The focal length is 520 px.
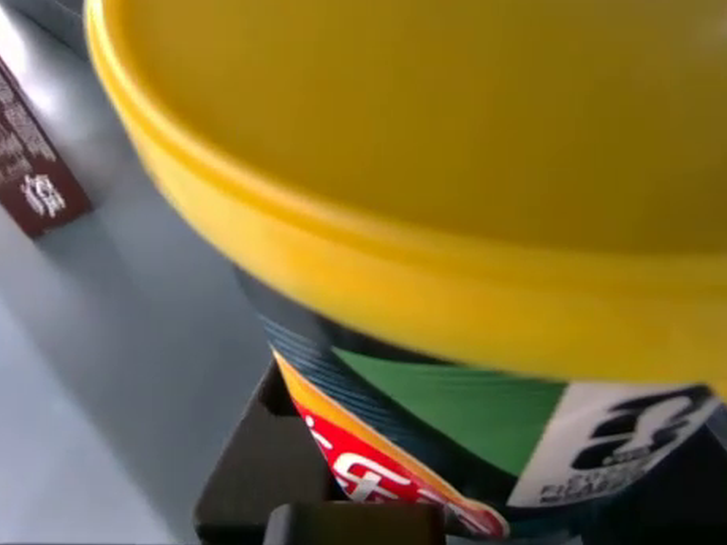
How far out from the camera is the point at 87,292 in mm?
356

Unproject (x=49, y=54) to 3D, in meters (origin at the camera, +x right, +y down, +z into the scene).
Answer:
(-0.285, -0.200, 0.504)

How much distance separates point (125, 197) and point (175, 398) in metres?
0.185

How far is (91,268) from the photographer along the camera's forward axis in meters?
0.371

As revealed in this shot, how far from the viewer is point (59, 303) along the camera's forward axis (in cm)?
35.3

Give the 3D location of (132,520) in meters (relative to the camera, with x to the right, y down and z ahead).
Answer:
(-0.109, 0.118, 0.257)

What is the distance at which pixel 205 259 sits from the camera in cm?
36.2

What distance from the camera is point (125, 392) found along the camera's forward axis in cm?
30.4

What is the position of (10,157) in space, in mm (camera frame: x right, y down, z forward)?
(-186, -61, 293)

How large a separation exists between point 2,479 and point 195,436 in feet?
0.317

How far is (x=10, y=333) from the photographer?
13.50 inches

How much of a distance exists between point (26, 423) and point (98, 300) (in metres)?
0.084

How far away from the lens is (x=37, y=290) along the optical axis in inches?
14.30

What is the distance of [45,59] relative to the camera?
1.639 ft

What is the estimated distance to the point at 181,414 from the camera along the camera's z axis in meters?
0.289

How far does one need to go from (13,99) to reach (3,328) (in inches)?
5.89

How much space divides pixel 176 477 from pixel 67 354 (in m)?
0.115
